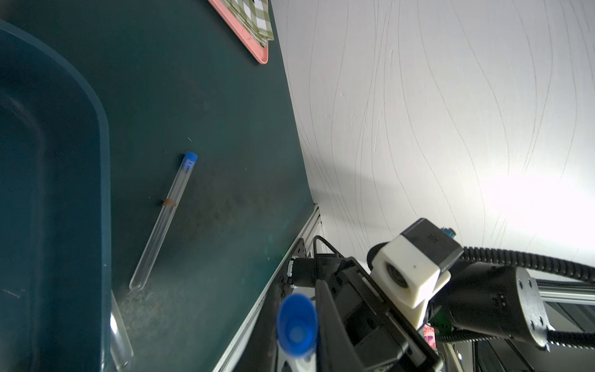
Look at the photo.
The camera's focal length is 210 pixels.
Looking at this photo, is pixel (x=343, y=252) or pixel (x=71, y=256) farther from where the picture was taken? pixel (x=343, y=252)
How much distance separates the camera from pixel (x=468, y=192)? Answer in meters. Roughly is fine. 0.59 meters
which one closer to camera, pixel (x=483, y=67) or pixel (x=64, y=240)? pixel (x=64, y=240)
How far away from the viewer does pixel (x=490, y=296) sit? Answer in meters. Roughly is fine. 0.18 meters
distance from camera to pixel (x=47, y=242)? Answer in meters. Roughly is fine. 0.16 meters
